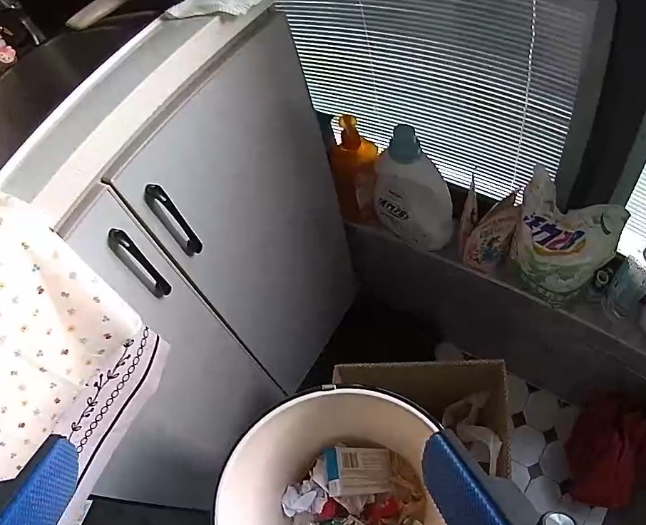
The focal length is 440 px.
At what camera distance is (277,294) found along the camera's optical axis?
75.9 cm

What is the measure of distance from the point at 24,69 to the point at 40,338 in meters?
0.513

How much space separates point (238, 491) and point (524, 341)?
0.728 meters

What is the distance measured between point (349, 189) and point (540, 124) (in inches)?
15.01

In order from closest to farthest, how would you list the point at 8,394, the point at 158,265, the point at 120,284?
1. the point at 8,394
2. the point at 120,284
3. the point at 158,265

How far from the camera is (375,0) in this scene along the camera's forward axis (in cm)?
58.1

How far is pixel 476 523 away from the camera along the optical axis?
0.078 m

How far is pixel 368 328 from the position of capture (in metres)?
1.140

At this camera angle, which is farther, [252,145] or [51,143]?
[252,145]

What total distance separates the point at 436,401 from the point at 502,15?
0.657 metres

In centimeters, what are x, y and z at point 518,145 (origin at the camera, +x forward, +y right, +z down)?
(67.4, 33.6, -20.2)

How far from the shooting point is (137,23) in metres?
0.454

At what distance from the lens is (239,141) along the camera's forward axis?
0.527m

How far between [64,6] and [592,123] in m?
0.842

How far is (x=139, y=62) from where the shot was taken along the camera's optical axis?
1.264 ft

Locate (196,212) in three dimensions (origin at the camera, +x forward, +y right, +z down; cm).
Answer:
(50.2, -14.8, -6.1)

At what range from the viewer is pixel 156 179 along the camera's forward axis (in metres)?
0.430

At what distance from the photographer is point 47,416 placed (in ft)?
1.142

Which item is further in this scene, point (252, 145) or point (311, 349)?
point (311, 349)

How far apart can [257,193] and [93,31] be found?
1.139 ft

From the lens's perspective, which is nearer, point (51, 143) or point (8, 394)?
point (8, 394)

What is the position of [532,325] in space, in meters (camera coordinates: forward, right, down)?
(0.827, 0.436, 0.117)

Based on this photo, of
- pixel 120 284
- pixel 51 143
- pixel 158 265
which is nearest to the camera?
pixel 51 143
